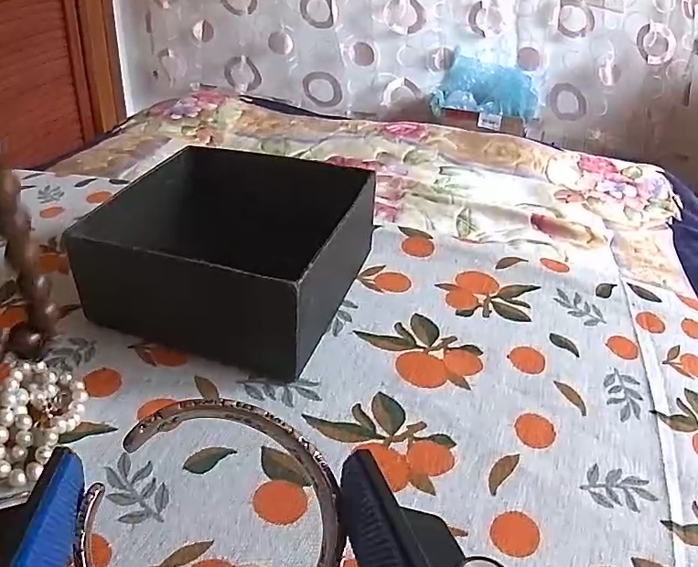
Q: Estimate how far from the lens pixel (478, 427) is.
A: 24.3 centimetres
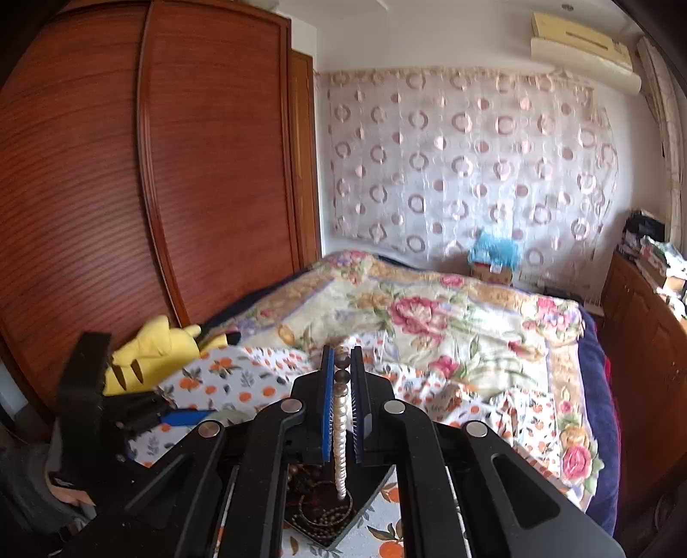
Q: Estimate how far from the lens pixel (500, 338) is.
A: 86.2 centimetres
